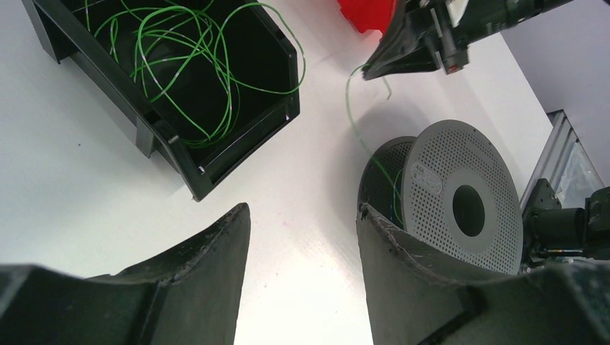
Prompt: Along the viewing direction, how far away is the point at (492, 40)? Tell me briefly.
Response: The camera is 55.8 centimeters from the point at (492, 40).

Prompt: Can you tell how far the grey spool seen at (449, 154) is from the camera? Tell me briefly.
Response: Approximately 32.3 centimeters.

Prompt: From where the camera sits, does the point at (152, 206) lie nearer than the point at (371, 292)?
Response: No.

